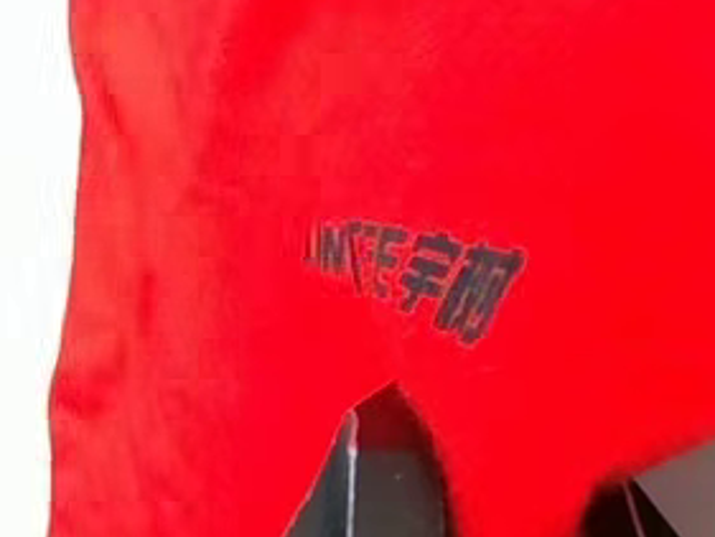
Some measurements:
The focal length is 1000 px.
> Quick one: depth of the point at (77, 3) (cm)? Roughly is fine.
Estimated at 23cm.
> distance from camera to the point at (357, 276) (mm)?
It's roughly 98mm from the lens.
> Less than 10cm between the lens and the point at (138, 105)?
No
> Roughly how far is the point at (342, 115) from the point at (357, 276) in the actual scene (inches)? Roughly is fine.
Approximately 1in.
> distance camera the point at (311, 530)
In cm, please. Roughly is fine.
Close to 7cm.
